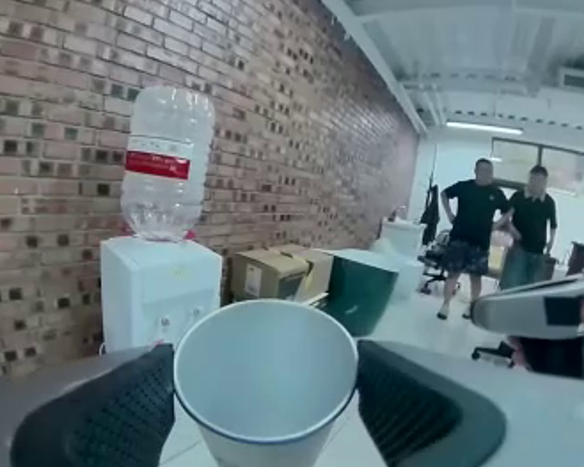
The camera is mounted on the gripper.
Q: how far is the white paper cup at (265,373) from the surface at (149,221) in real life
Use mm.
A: ~687 mm
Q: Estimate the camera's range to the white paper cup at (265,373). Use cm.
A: Roughly 10.8 cm.
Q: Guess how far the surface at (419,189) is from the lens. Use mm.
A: About 4826 mm.
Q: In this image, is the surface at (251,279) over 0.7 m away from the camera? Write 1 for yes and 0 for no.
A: 1
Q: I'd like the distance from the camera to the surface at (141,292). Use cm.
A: I'd estimate 60.1 cm.
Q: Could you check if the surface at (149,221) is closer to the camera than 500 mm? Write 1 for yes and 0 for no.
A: 0
